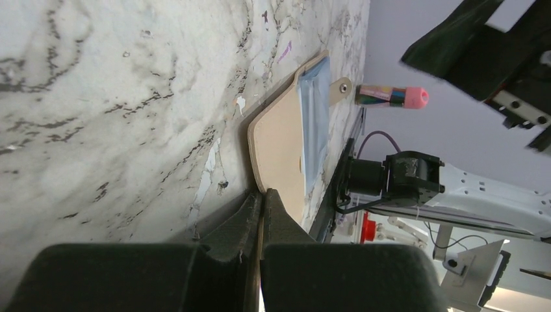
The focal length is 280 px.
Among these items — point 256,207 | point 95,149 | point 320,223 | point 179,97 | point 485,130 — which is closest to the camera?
point 95,149

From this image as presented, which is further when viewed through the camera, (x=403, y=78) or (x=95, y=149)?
(x=403, y=78)

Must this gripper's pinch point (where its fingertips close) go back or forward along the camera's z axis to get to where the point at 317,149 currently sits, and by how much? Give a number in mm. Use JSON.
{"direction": "forward", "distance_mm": 96}

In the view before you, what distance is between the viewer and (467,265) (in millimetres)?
762

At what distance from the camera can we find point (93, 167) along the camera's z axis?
0.207 feet

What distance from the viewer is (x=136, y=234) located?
7.8 cm

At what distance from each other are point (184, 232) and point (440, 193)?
0.436 meters

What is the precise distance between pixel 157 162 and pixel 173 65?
29mm

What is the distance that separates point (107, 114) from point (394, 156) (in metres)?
0.470

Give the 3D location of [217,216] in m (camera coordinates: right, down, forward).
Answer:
(-0.026, 0.024, 0.119)

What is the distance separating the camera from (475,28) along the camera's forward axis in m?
0.212

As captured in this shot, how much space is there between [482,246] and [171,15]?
0.920 m

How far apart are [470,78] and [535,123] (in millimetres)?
56

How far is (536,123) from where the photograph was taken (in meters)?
0.204

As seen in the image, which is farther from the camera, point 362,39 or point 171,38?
point 362,39

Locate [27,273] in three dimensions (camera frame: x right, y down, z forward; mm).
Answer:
(-29, 13, 32)

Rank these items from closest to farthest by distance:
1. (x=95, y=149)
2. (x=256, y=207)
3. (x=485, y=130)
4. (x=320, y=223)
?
1. (x=95, y=149)
2. (x=256, y=207)
3. (x=320, y=223)
4. (x=485, y=130)

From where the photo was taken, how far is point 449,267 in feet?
2.672

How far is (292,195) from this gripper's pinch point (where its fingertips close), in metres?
0.042

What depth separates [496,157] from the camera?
2.304 ft

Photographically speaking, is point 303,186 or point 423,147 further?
point 423,147

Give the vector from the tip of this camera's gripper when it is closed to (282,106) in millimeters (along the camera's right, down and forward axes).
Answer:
(10, -48, 8)

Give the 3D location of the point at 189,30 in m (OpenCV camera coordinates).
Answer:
(-0.028, -0.040, 0.087)

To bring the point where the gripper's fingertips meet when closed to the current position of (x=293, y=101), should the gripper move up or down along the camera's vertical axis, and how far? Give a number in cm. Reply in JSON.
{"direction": "up", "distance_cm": 5.4}

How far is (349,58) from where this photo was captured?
418 millimetres

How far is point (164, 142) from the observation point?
3.28 inches

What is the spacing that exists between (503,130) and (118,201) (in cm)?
83.9
